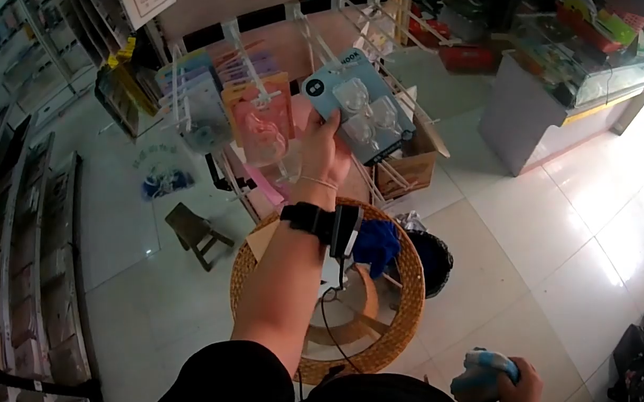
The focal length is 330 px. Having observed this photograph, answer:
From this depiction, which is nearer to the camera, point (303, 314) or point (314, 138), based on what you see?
point (303, 314)

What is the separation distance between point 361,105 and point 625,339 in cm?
179.8

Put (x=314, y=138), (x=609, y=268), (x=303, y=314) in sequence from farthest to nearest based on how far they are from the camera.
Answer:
1. (x=609, y=268)
2. (x=314, y=138)
3. (x=303, y=314)

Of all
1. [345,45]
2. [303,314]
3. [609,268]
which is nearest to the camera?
[303,314]

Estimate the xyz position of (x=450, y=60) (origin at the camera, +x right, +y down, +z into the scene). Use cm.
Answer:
(88.5, -102.7, 204.6)

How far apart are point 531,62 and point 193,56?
4.749ft

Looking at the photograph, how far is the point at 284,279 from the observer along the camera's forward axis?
0.39 meters

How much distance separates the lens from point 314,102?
0.46 metres

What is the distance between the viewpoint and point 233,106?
443 mm

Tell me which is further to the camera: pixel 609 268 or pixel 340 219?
pixel 609 268

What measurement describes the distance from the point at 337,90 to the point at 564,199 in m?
1.71

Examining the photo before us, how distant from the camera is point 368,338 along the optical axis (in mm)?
1059

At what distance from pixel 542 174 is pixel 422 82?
39.51 inches

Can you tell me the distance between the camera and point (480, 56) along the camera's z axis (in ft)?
6.54

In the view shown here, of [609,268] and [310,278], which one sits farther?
[609,268]

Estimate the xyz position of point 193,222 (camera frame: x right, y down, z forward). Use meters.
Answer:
(-0.614, 0.095, 1.466)

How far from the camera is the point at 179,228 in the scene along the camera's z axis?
5.132ft

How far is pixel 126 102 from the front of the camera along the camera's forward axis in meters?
0.59

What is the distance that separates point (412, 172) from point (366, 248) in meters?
0.45

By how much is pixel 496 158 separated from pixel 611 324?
114.5 cm

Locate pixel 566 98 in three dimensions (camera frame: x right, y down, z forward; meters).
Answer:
(1.088, -0.495, 1.120)

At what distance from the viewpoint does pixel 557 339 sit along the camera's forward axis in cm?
109.7

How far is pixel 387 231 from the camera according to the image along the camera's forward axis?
0.92 metres
